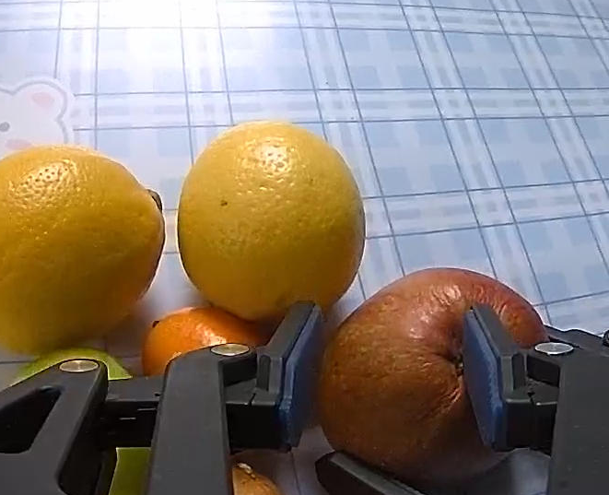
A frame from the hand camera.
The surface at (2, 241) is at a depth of 158 mm.
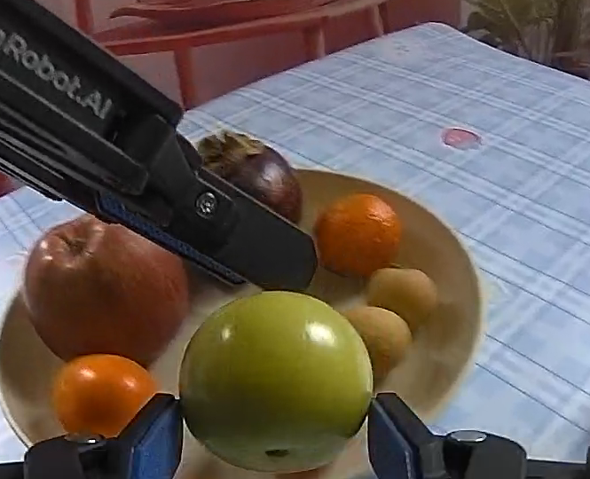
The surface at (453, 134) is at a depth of 414 mm.
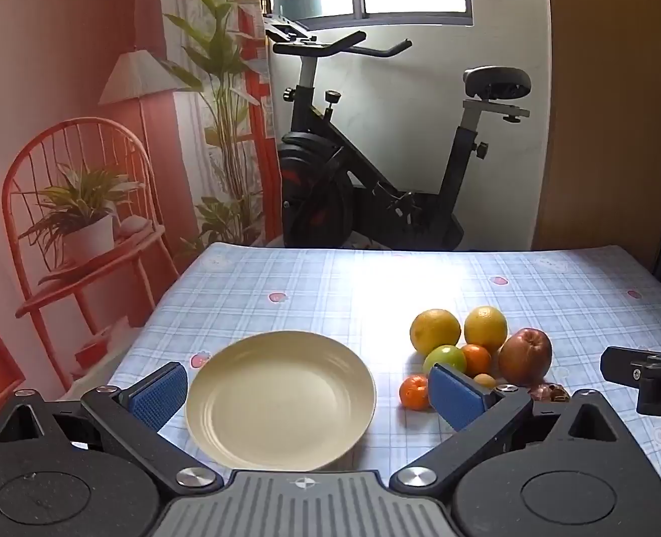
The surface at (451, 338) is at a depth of 407 mm.
